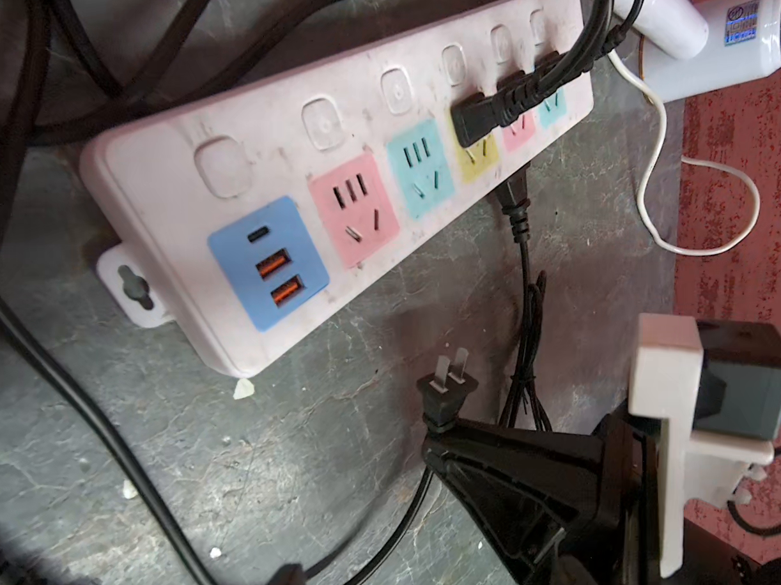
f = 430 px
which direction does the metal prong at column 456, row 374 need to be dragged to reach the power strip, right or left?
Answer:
Left
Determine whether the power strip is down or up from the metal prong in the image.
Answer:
Up
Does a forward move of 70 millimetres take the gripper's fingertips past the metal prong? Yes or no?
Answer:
No
